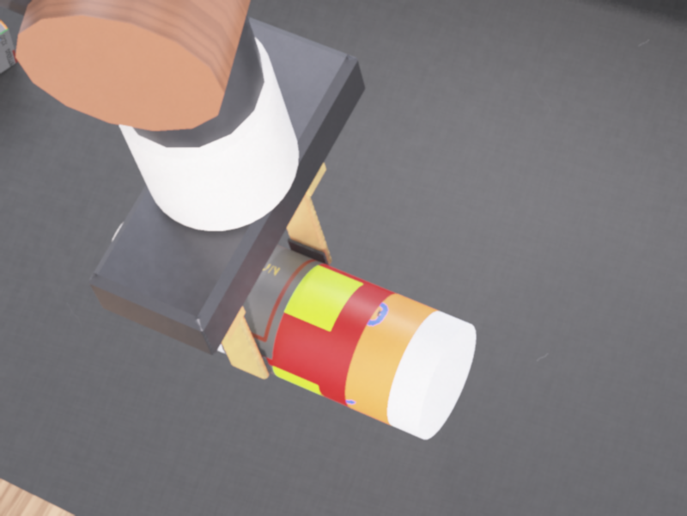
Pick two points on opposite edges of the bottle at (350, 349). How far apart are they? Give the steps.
Physical size ~ 5.2 cm
Edge pixels: (330, 398), (378, 286)
Size in pixels = sqrt((378 - 330)**2 + (398 - 286)**2) = 122 px
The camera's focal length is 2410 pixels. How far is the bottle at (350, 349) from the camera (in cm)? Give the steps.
Distance = focal length * physical size / size in pixels = 2410 * 5.2 / 122 = 102.7 cm
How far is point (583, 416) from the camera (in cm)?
128.6
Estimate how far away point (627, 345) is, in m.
1.303
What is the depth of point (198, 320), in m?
0.900
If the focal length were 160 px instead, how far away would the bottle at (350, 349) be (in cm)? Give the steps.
Distance = focal length * physical size / size in pixels = 160 * 5.2 / 122 = 6.8 cm
